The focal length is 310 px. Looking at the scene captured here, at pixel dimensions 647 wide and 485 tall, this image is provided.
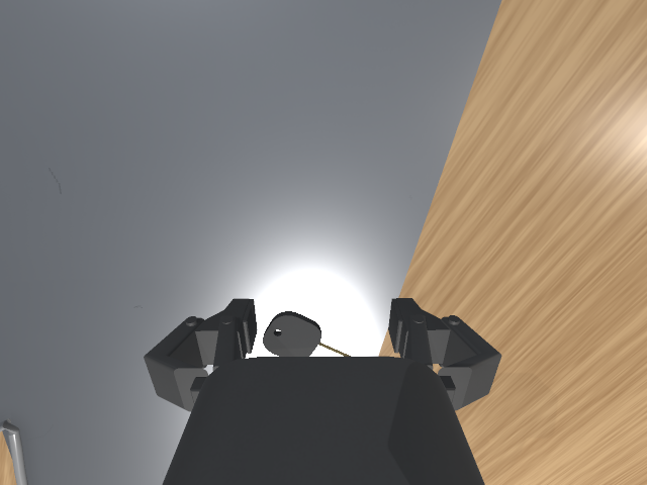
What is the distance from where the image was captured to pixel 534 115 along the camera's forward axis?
12.0cm

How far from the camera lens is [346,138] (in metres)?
0.122

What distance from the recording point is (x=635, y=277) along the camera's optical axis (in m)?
0.150

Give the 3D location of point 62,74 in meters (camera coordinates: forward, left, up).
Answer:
(0.112, 0.093, 0.060)

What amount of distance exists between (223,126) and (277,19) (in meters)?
0.041

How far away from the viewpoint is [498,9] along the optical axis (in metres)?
0.106

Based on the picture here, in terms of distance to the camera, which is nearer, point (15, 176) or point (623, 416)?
point (15, 176)

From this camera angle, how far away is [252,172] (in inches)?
5.01

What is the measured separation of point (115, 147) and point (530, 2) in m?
0.157

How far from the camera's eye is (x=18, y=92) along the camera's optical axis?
0.114 meters

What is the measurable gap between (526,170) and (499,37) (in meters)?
0.051

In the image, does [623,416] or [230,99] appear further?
[623,416]

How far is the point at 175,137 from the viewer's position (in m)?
0.122

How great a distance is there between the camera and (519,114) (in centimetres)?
11.9

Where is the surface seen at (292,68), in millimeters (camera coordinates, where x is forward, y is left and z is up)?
(112, 11, 62)

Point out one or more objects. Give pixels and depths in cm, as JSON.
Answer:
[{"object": "key", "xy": [296, 336], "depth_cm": 15.9}]

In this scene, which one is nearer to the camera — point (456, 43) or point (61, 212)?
point (456, 43)

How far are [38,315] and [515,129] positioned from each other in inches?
9.14
